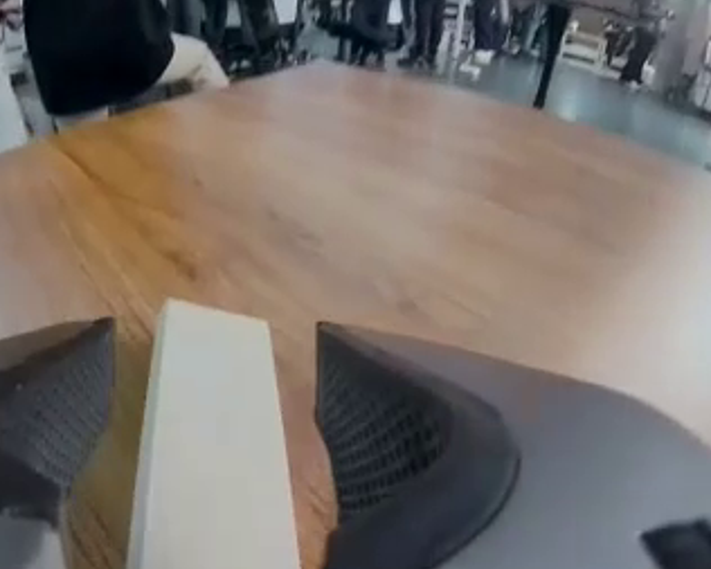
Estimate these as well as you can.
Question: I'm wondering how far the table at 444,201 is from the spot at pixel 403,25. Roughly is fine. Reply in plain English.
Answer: The distance of the spot at pixel 403,25 from the table at 444,201 is about 199 centimetres.

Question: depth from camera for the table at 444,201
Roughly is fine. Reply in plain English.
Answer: The range from the camera to the table at 444,201 is 35 centimetres.

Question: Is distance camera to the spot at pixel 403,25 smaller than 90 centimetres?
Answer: no

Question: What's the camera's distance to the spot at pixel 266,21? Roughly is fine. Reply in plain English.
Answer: From the lens, the spot at pixel 266,21 is about 142 centimetres away.

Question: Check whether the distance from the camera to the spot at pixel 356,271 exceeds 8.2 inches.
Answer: yes

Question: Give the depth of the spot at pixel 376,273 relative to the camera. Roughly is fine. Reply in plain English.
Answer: The estimated depth of the spot at pixel 376,273 from the camera is 27 centimetres.

